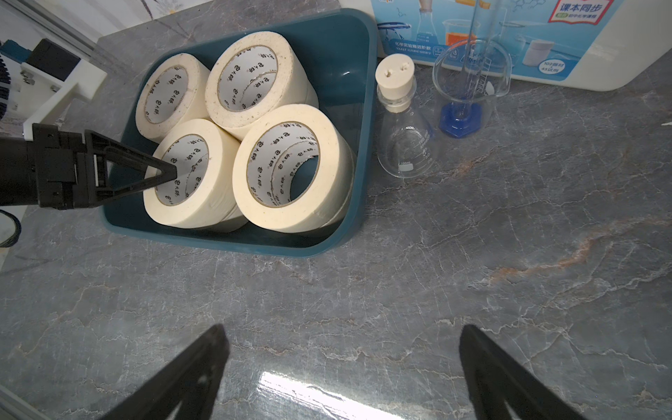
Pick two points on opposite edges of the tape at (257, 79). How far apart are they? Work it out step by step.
True span ~ 12.1 cm
Edge pixels: (205, 104), (300, 63)
Span in the image = sqrt((300 - 205)**2 + (104 - 63)**2) = 103 px
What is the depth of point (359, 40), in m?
0.264
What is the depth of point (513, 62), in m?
0.224
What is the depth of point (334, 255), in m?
0.265
